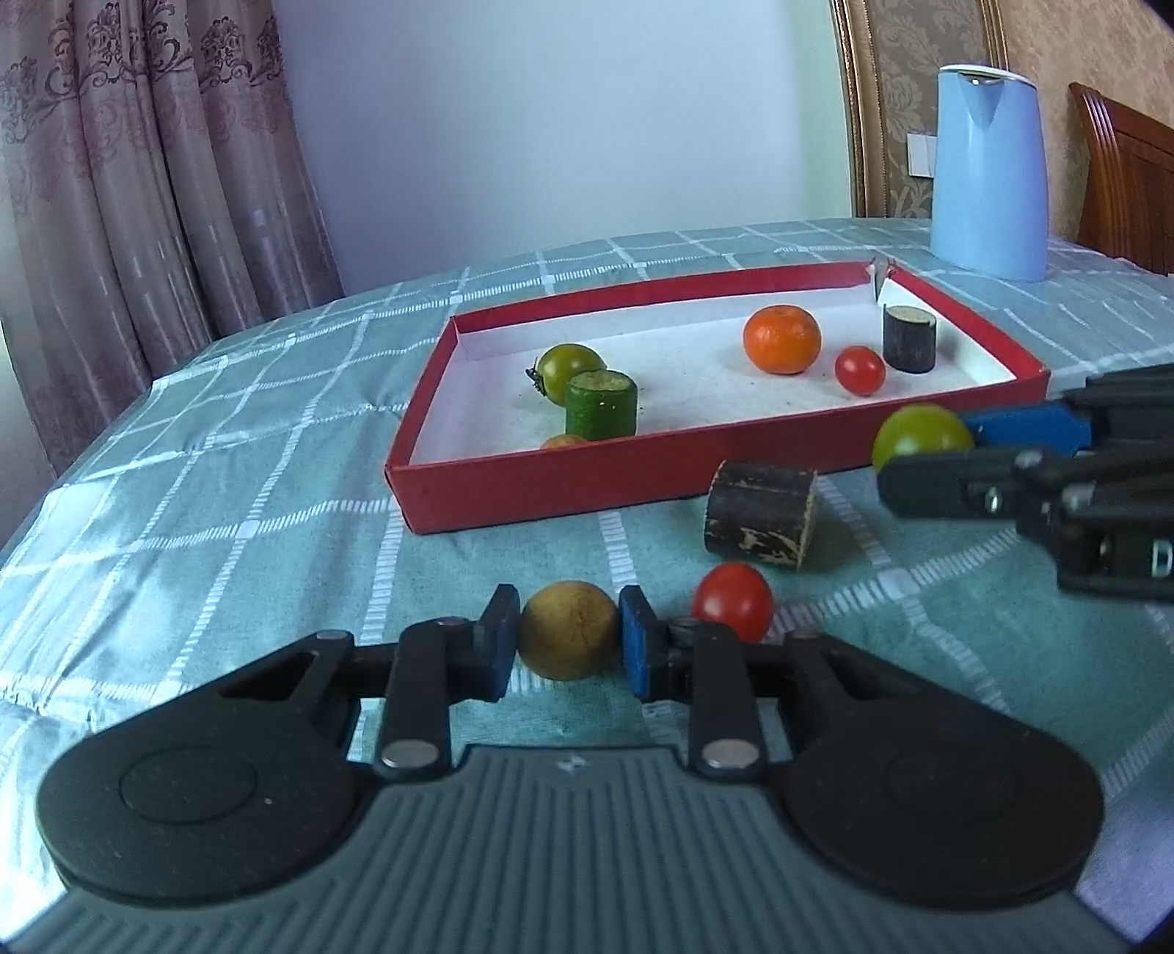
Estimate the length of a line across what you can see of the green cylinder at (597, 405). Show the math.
True span ~ 3.3 cm
Edges: (564, 405), (637, 405)
Apparent span = 637 - 564 = 73 px
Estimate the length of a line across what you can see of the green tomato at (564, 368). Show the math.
True span ~ 3.4 cm
Edges: (539, 392), (587, 347)
Apparent span = sqrt((587 - 539)**2 + (392 - 347)**2) = 66 px
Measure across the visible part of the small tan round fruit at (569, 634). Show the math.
True span ~ 2.7 cm
Edges: (567, 681), (572, 580)
Apparent span = sqrt((572 - 567)**2 + (681 - 580)**2) = 101 px
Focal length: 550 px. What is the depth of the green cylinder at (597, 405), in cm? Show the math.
Depth = focal length * true span / apparent span = 550 * 3.3 / 73 = 24.9 cm
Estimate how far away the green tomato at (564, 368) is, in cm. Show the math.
Depth = focal length * true span / apparent span = 550 * 3.4 / 66 = 28.3 cm
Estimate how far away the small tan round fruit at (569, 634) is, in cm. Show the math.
Depth = focal length * true span / apparent span = 550 * 2.7 / 101 = 14.7 cm
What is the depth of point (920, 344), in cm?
26.2
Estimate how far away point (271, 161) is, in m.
1.023
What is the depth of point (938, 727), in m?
0.056
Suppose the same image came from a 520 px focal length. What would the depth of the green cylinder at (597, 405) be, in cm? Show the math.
Depth = focal length * true span / apparent span = 520 * 3.3 / 73 = 23.5 cm
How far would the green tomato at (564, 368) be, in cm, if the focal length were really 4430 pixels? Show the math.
Depth = focal length * true span / apparent span = 4430 * 3.4 / 66 = 228.2 cm
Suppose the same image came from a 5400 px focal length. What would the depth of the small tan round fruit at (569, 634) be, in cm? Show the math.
Depth = focal length * true span / apparent span = 5400 * 2.7 / 101 = 144.4 cm
